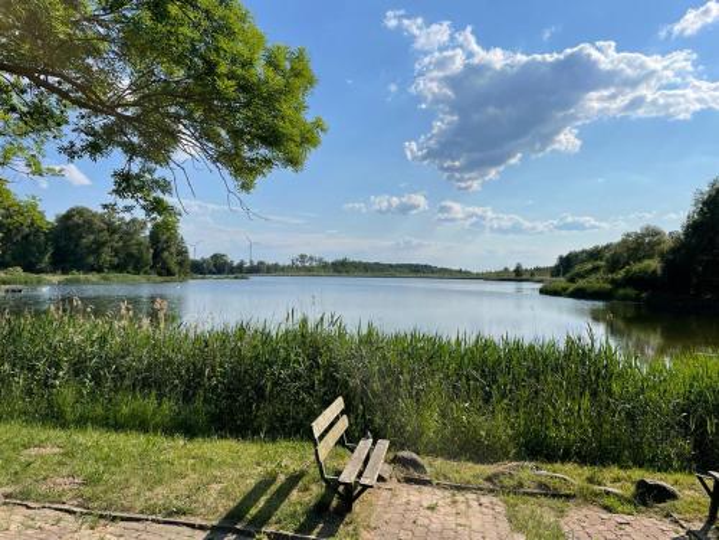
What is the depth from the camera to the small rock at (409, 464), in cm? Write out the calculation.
Opposite edges: (393, 455), (427, 473)
Physical size parallel to the image plane ~ 38.0 cm
Apparent size = sqrt((427 - 393)**2 + (473 - 455)**2) = 38 px
Focal length ~ 550 px
Distance = focal length * physical size / apparent size = 550 * 38.0 / 38 = 550.0 cm
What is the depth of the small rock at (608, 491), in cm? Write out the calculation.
Opposite edges: (592, 487), (624, 494)
Physical size parallel to the image plane ~ 29.4 cm
Apparent size = sqrt((624 - 592)**2 + (494 - 487)**2) = 33 px
Distance = focal length * physical size / apparent size = 550 * 29.4 / 33 = 490.0 cm
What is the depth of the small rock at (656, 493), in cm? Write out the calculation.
Opposite edges: (634, 492), (679, 496)
Physical size parallel to the image plane ~ 40.3 cm
Apparent size = sqrt((679 - 634)**2 + (496 - 492)**2) = 45 px
Distance = focal length * physical size / apparent size = 550 * 40.3 / 45 = 492.6 cm
